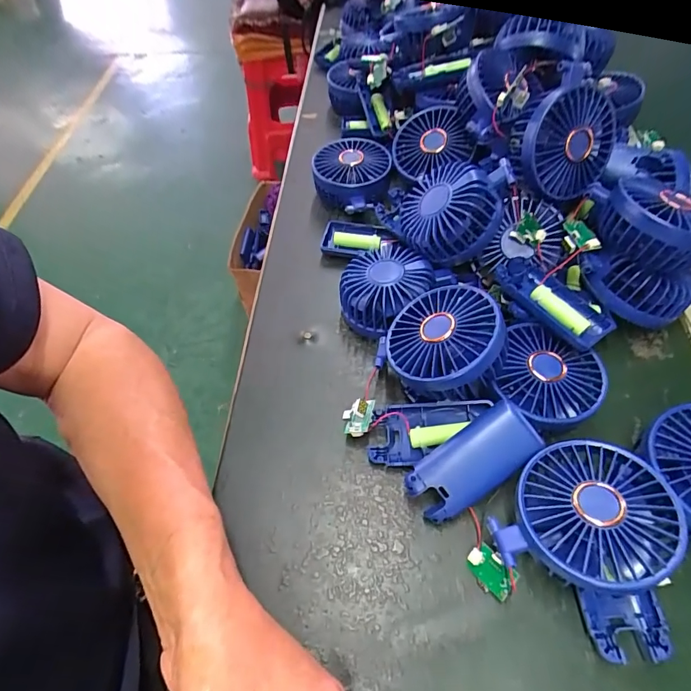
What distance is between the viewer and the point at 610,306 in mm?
389

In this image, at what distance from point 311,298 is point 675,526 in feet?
1.112

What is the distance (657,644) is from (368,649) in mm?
170

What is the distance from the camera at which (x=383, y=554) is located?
1.005ft

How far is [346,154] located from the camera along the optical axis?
497 mm

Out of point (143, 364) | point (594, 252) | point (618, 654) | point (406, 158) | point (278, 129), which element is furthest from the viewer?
point (278, 129)

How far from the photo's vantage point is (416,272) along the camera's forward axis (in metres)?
0.386

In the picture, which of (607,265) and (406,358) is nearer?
(406,358)

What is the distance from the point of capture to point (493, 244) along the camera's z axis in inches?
15.52

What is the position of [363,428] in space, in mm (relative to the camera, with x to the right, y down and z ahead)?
(14, 62, 337)

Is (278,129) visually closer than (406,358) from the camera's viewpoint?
No

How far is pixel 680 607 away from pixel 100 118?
2.508m

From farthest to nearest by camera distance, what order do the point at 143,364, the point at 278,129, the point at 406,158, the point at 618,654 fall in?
the point at 278,129, the point at 406,158, the point at 143,364, the point at 618,654

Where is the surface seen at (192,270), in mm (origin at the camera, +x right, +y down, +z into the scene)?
(-559, -275, 1625)

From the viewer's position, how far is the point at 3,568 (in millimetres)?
255

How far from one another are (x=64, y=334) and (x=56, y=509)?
4.92 inches

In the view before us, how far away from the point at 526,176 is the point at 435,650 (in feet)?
1.201

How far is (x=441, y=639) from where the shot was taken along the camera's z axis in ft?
0.913

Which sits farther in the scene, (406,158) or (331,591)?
(406,158)

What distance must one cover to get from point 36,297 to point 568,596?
402 millimetres

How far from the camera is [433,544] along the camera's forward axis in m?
0.310

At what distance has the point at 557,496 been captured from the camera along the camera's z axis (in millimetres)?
273

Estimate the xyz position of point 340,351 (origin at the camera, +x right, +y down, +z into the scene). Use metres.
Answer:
(-0.005, 0.005, 0.406)
